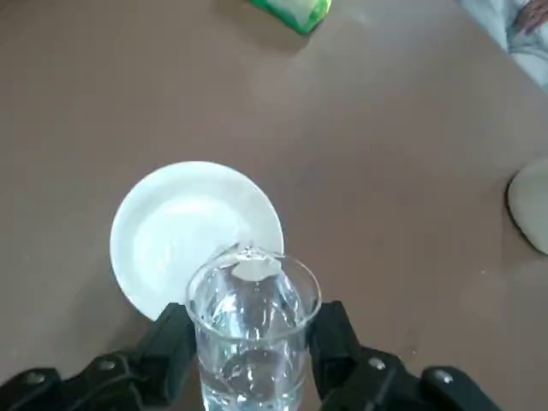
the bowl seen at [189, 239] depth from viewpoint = 24 cm.
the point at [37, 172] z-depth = 24 cm.
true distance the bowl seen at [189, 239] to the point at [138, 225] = 4 cm.
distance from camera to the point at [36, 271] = 23 cm.
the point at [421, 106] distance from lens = 44 cm.
